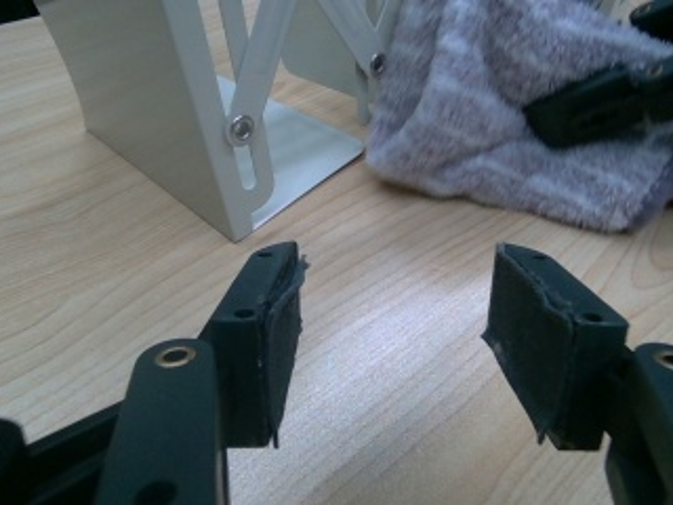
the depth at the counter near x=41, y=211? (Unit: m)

The counter near x=41, y=211 sits 0.209 meters from the camera.

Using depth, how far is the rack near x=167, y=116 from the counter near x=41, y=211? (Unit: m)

The rack near x=167, y=116 and the counter near x=41, y=211 are 0.086 meters apart.

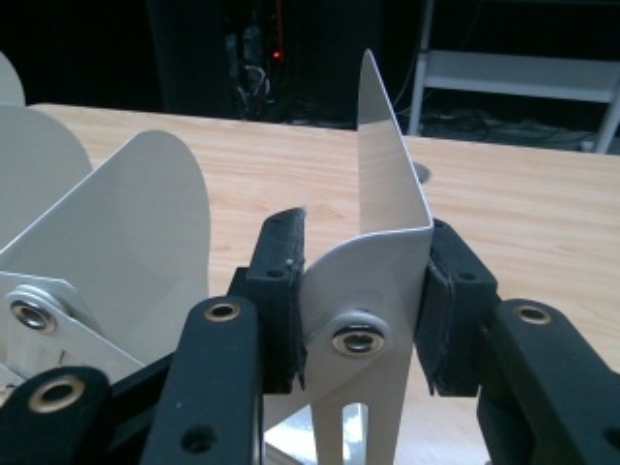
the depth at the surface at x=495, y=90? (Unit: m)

The surface at x=495, y=90 sits 1.627 meters from the camera.

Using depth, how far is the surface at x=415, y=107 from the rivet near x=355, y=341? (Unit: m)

The surface at x=415, y=107 and the rivet near x=355, y=341 are 1.755 meters apart.

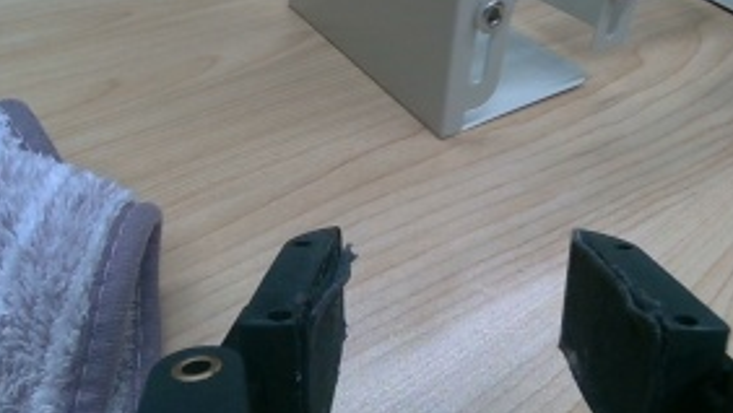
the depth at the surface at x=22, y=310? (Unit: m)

The surface at x=22, y=310 sits 0.119 meters from the camera.

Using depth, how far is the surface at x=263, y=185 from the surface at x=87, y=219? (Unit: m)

The surface at x=263, y=185 and the surface at x=87, y=219 are 0.075 meters apart.

